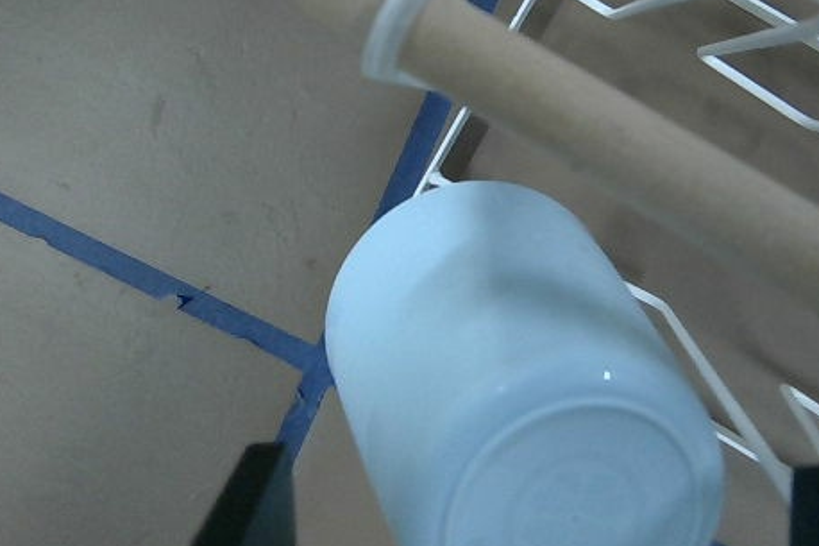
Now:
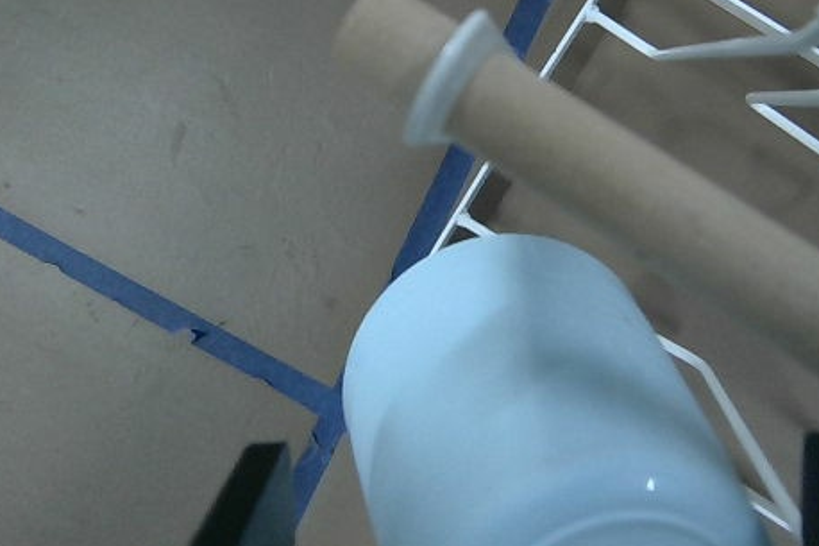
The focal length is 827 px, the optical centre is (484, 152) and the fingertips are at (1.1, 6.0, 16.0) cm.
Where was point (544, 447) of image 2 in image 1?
[504, 351]
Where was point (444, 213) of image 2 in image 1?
[417, 173]
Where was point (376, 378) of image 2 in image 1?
[355, 313]
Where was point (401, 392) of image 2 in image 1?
[376, 321]
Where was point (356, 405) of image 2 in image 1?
[337, 343]
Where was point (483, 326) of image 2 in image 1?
[449, 257]
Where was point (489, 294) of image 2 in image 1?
[454, 230]
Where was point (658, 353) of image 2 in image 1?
[612, 276]
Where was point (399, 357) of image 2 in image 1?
[375, 291]
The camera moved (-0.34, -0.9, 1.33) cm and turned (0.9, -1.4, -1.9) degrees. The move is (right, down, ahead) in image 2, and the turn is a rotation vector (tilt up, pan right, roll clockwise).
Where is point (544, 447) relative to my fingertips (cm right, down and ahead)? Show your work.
Match in image 1: (504, 351)
Lens distortion: small
With the camera's turn undone = (504, 351) rotated by (-0.9, 1.4, 1.9) degrees = (517, 366)
Parallax in y = 366 − 447 = -81 px
Pixels from centre = 366 − 152 = 214 px
Depth = (focal length × move down − pixels from centre × move ahead) / parallax = (827 × (-0.9) − 214 × 1.33) / (-81) = (-744.3 − 284.62) / (-81) = -1028.92 / (-81) = 12.7 cm
Right of the camera = (x − centre x) × depth / focal length = (544 − 484) × 12.7 / 827 = 0.9 cm
Down from the camera = (y − centre y) × depth / focal length = (447 − 152) × 12.7 / 827 = 4.5 cm
From the fingertips = (right, down, depth) − fingertips = (0.9, 4.5, 12.7) − (1.1, 6.0, 16.0) = (-0.2, -1.5, -3.3) cm
Is that point where the fingertips would close? maybe
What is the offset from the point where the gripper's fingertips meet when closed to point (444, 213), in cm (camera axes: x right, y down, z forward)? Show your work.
Match in image 1: (417, 173)
Lens distortion: small
With the camera's turn undone = (417, 173) rotated by (-0.9, 1.4, 1.9) degrees = (436, 184)
Parallax in y = 184 − 213 = -29 px
Pixels from centre = 184 − 152 = 32 px
Depth = (focal length × move down − pixels from centre × move ahead) / parallax = (827 × (-0.9) − 32 × 1.33) / (-29) = (-744.3 − 42.56) / (-29) = -786.86 / (-29) = 27.1 cm
Right of the camera = (x − centre x) × depth / focal length = (444 − 484) × 27.1 / 827 = -1.3 cm
Down from the camera = (y − centre y) × depth / focal length = (213 − 152) × 27.1 / 827 = 2.0 cm
From the fingertips = (right, down, depth) − fingertips = (-1.3, 2.0, 27.1) − (1.1, 6.0, 16.0) = (-2.4, -4.0, 11.1) cm
Is that point where the fingertips would close? no
